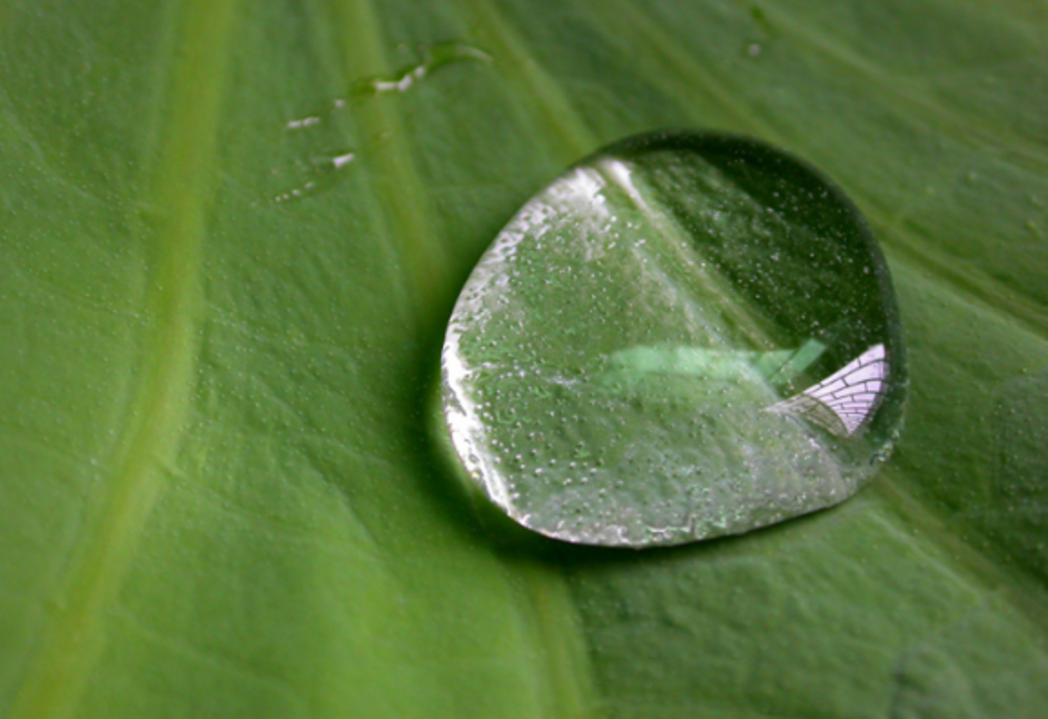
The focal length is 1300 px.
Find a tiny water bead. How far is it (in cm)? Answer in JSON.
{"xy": [674, 347], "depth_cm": 3.4}
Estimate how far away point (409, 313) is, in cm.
3.4
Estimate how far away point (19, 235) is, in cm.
3.4
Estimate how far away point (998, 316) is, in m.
0.04
